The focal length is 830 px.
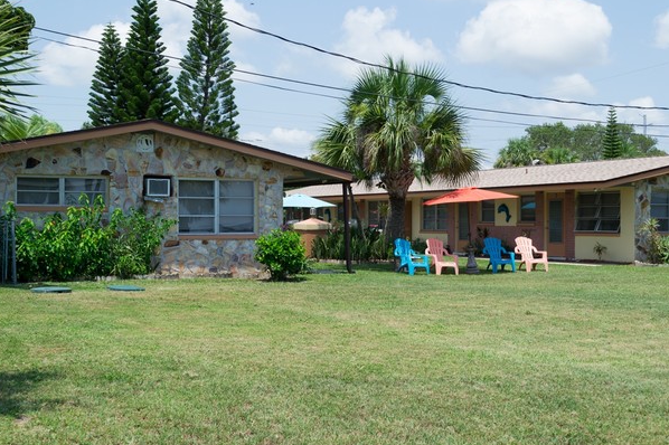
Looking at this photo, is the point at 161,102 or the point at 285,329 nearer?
the point at 285,329

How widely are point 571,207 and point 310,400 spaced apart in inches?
845

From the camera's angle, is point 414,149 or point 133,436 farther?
point 414,149

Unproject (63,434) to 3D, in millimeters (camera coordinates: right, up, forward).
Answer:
(-1772, -1385, 5377)

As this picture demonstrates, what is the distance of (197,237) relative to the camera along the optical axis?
18013 mm

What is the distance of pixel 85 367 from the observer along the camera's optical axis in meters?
7.41

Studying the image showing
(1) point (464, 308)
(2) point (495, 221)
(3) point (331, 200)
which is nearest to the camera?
(1) point (464, 308)

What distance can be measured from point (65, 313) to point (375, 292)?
5826 millimetres

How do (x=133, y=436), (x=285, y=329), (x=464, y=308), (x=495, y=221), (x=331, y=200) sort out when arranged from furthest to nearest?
(x=331, y=200) → (x=495, y=221) → (x=464, y=308) → (x=285, y=329) → (x=133, y=436)

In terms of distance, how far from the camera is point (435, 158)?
2151 cm

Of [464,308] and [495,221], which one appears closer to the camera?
[464,308]

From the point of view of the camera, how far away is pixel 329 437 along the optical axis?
5.45m

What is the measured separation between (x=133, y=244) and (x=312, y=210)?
82.5 feet

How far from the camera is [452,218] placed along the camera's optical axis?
30.9 meters

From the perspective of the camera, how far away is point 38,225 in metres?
16.5

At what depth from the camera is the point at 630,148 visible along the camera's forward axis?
5111 centimetres

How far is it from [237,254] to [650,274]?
986 centimetres

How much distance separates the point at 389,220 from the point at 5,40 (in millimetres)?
17187

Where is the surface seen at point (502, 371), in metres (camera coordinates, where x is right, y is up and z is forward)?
(1.54, -1.37, 7.56)

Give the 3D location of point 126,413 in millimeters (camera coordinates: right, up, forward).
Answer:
(-1489, -1368, 5910)

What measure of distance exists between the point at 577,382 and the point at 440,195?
903 inches

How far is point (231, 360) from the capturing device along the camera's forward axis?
25.9ft

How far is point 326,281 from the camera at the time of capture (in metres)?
17.3
